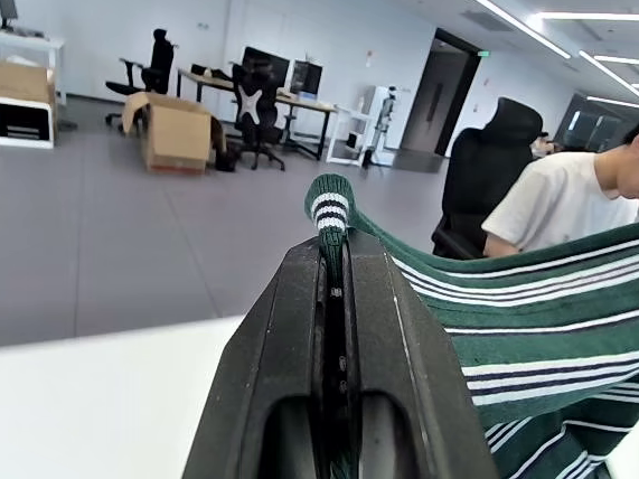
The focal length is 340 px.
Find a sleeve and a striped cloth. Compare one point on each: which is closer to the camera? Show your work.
Sleeve: at (516, 221), depth ≈ 89.1 cm
Striped cloth: at (548, 327), depth ≈ 11.8 cm
Depths: 11.8 < 89.1
Answer: striped cloth
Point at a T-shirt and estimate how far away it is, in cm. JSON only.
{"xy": [556, 204], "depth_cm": 86.0}
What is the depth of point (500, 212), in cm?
91.7
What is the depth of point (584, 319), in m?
0.121
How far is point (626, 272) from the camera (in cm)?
12.5
